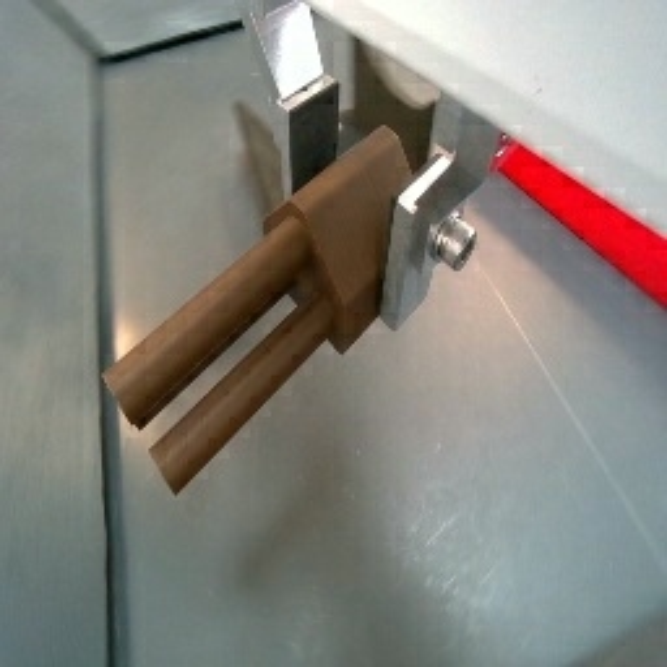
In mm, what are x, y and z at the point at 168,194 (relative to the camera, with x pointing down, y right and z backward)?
(-86, -127, -329)

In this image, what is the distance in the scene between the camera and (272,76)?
124 mm

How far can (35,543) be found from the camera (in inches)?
7.01

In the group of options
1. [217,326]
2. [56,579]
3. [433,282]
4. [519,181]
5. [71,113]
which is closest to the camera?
[217,326]

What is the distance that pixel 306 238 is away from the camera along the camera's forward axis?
12.0cm

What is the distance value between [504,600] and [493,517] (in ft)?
0.095

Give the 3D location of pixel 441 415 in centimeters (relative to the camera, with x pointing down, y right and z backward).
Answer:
(3.4, 6.5, -23.0)

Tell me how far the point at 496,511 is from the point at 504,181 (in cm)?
20.0

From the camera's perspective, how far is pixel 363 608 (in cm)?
18.8

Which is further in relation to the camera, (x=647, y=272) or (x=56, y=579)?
(x=647, y=272)

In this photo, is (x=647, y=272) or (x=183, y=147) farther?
(x=183, y=147)

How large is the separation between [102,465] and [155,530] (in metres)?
0.040

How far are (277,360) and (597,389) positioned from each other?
0.205 m

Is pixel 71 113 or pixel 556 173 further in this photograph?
pixel 71 113

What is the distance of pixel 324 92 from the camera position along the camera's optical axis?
133 millimetres

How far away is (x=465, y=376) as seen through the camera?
240mm

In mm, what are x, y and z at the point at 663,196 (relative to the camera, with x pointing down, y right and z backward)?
(-15, 47, -56)

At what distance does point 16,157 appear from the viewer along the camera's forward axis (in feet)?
0.928

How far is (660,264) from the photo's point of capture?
24.7 centimetres

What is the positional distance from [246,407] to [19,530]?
0.137 m

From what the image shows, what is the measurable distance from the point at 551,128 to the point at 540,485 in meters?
0.183

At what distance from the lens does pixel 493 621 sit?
183 millimetres

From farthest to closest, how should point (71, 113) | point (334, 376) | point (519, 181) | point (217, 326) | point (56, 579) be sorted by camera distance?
point (71, 113), point (519, 181), point (334, 376), point (56, 579), point (217, 326)
